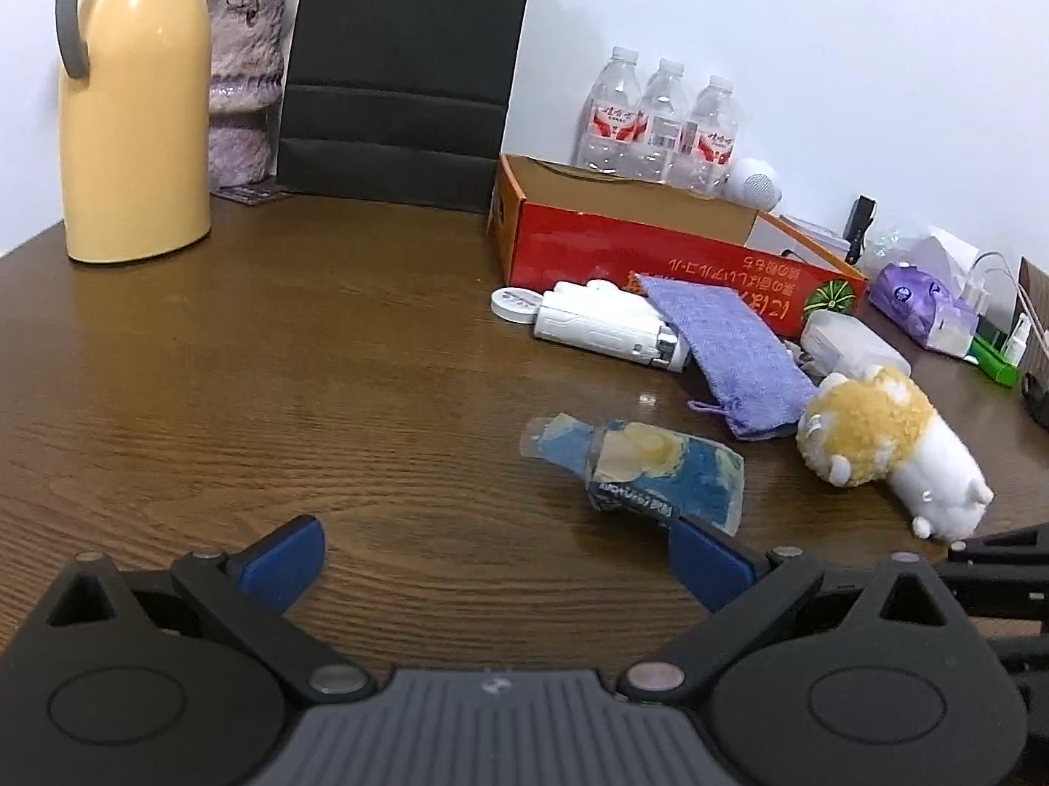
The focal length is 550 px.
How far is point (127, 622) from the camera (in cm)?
6.3
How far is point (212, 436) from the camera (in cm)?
22.3
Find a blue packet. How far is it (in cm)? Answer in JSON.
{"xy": [649, 470], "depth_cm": 22.0}
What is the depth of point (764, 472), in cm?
26.8
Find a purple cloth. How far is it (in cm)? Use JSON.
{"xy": [759, 388], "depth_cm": 29.9}
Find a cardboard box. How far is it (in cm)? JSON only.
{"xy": [561, 225], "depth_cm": 37.4}
